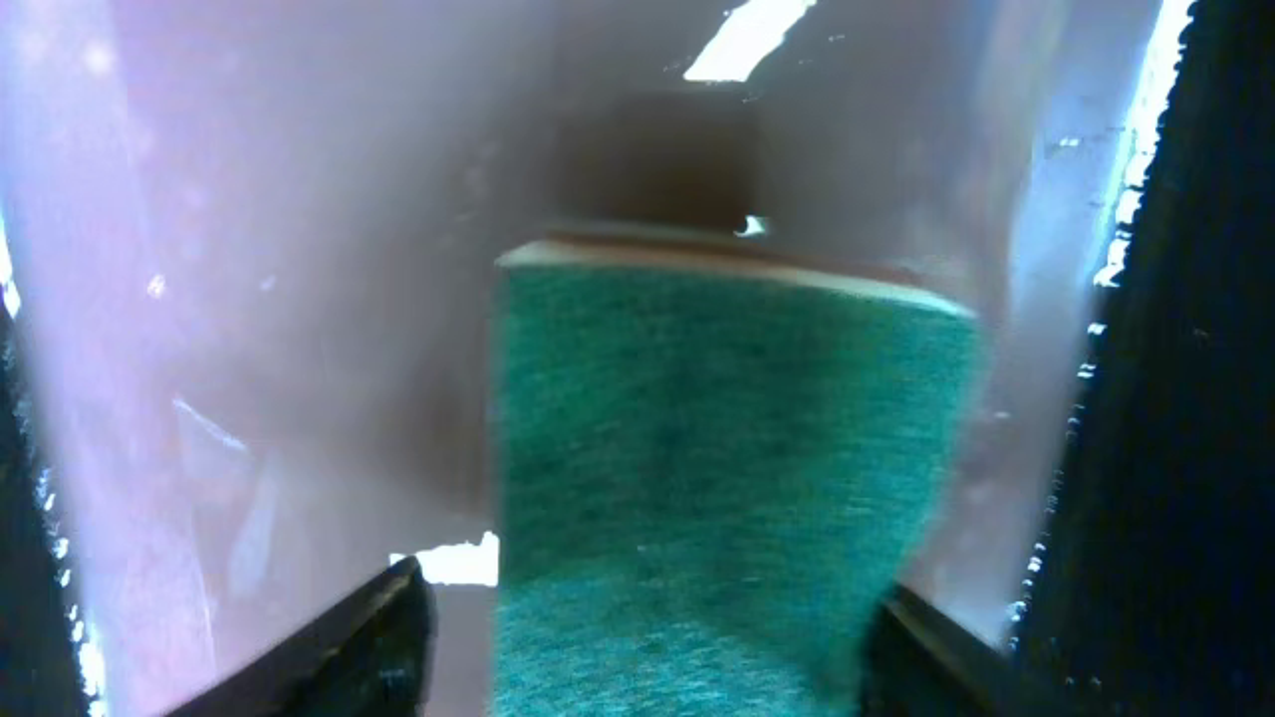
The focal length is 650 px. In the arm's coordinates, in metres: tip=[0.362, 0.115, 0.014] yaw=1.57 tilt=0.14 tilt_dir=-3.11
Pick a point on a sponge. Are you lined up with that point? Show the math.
Sponge: at (732, 387)
Going straight down, the gripper lands at: (630, 593)
Gap right in the picture: about 0.012 m
Gap up in the picture: about 0.036 m
Picture right, in the arm's axes = (cos(yaw), sin(yaw)) = (cos(1.57), sin(1.57)) = (0.001, 1.000)
Picture up, in the arm's axes = (-sin(yaw), cos(yaw)) = (-1.000, 0.001)
Move = gap right * picture right + gap up * picture up = 0.012 * (0.001, 1.000) + 0.036 * (-1.000, 0.001) = (-0.036, 0.012) m
Target = tip + move = (0.362, 0.115) + (-0.036, 0.012) = (0.326, 0.127) m
Length of the move = sqrt((-0.036)^2 + 0.012^2) = 0.038 m
Lined up (within 0.02 m)? 0.038 >= 0.02, so no
